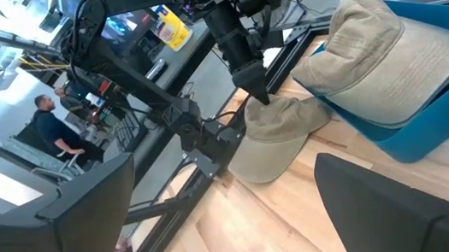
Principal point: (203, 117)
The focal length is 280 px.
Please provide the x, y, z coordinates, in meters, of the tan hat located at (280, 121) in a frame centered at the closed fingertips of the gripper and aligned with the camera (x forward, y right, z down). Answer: 0.383, 0.130, -0.012
